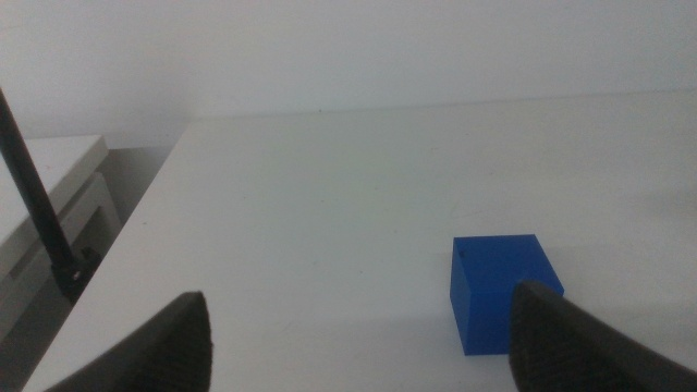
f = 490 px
<question>distance camera the blue cube at (499, 260)
In meters, please. No need to be exact.</question>
<answer>0.29 meters</answer>
<question>From fingertips to the dark rod at (15, 152), what's the distance? In meters, please. No need to be exact.</question>
<answer>0.41 meters</answer>
<question>Give me the side offset to the blue cube at (499, 260), measured from the fingertips. In meters, please. No need to be exact.</question>
<answer>right 0.09 meters</answer>
